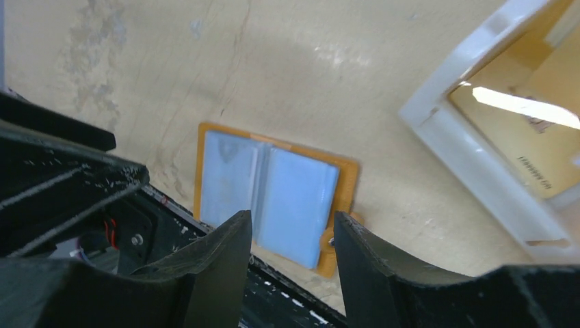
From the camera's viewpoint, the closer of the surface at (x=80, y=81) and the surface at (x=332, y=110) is the surface at (x=332, y=110).
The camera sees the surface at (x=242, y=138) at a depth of 26.6 centimetres.
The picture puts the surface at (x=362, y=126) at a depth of 22.4 centimetres.
